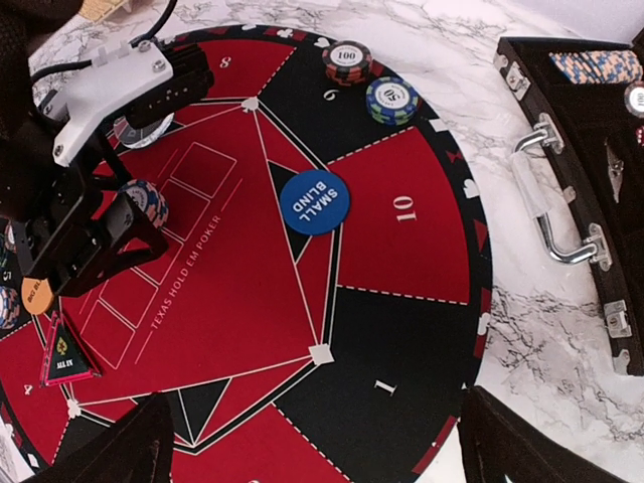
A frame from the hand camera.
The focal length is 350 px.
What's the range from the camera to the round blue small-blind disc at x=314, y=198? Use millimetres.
Roughly 238 mm.
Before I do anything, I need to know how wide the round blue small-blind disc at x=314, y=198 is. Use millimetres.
Around 48 mm across.
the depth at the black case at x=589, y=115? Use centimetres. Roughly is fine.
23 cm.
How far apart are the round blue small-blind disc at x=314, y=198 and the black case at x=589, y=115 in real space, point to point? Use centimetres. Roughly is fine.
Looks like 26 cm.
